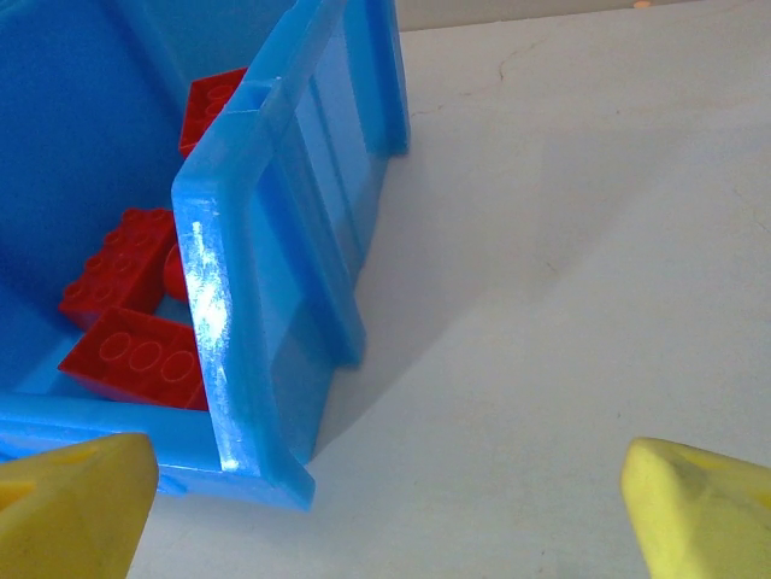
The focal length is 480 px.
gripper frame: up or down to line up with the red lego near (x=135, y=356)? down
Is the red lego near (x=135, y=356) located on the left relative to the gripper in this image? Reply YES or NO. YES
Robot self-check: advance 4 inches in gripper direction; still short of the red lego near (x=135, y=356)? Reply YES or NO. NO
